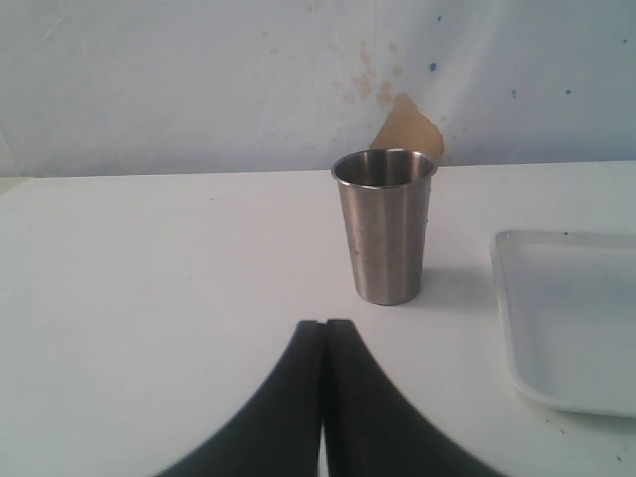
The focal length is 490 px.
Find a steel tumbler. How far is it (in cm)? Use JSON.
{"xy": [385, 229], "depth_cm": 37.4}
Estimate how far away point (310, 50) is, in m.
0.692
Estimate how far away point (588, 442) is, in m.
0.297
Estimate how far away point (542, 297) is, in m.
0.418
